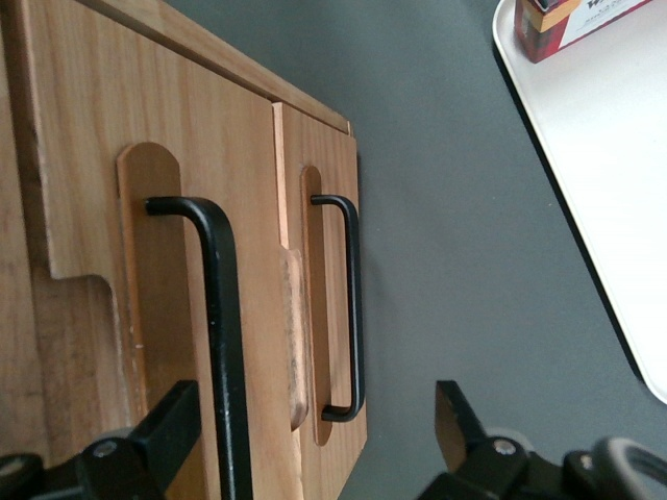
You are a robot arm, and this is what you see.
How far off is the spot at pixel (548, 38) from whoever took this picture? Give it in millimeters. 293 mm
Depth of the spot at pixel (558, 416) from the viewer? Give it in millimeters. 368 mm
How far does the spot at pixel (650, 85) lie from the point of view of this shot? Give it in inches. 12.4 in
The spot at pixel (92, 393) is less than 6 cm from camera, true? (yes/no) No
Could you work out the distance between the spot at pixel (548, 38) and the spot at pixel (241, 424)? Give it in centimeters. 32.6 cm
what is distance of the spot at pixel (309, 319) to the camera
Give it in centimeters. 28.7 cm
